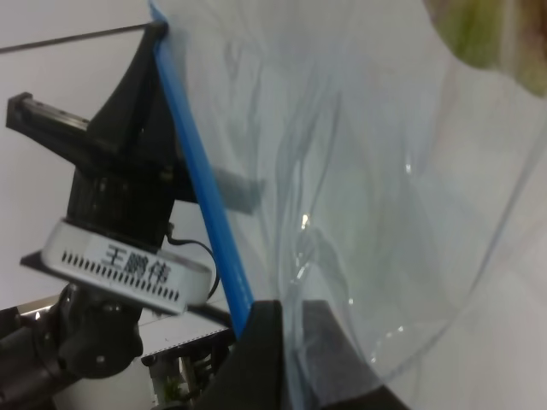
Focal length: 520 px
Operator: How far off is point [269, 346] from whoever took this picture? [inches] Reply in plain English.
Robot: Around 4 inches.
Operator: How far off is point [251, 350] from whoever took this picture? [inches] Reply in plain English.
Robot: The camera is 4 inches from point [251, 350].
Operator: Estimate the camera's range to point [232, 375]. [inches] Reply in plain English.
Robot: I'd estimate 3 inches.
